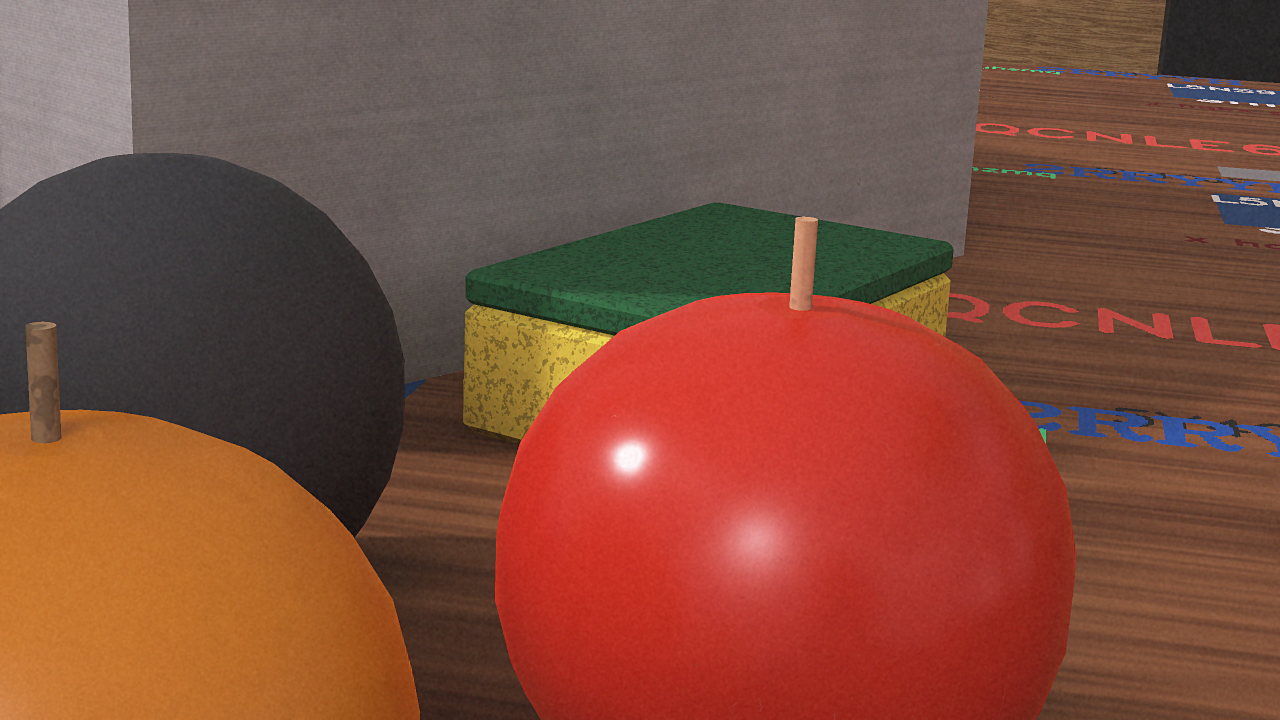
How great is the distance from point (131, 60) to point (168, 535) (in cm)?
18.6

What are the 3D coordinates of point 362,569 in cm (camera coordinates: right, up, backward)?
(-2.5, -1.9, -16.7)

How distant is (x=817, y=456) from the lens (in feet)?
0.61

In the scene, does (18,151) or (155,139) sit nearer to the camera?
(155,139)

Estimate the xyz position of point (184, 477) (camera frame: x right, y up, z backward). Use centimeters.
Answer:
(-3.9, -1.0, -15.7)

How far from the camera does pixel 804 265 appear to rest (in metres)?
0.20

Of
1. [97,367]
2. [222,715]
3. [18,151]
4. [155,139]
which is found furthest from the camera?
[18,151]

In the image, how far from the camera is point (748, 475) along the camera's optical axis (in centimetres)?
18.6

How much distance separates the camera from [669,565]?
186mm

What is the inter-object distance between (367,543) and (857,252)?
4.99 inches

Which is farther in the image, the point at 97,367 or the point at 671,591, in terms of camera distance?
the point at 97,367

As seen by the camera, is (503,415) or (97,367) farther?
(503,415)

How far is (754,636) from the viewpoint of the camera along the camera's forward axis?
18.4 cm

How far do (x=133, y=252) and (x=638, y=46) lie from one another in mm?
193

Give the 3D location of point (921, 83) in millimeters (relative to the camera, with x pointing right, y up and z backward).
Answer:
(74, 73, -484)

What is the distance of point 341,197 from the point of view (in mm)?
357

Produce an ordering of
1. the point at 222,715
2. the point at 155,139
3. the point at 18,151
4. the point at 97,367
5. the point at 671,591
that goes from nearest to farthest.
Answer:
the point at 222,715, the point at 671,591, the point at 97,367, the point at 155,139, the point at 18,151

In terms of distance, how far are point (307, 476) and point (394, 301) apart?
0.14 metres

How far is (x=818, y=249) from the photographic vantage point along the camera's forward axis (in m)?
0.37

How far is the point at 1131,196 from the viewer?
2.014 ft

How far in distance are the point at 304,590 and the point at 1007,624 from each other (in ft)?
0.25

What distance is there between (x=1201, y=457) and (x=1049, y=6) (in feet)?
11.04

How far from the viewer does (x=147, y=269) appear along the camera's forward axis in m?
0.23
